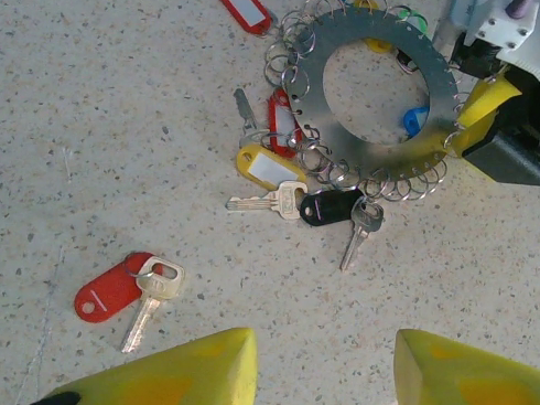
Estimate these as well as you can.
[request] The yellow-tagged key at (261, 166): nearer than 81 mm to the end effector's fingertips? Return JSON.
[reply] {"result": false}
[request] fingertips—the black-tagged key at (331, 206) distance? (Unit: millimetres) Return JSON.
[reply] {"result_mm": 194}
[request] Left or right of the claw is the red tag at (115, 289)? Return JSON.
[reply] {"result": "left"}
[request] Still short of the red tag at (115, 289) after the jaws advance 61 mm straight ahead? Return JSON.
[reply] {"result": true}
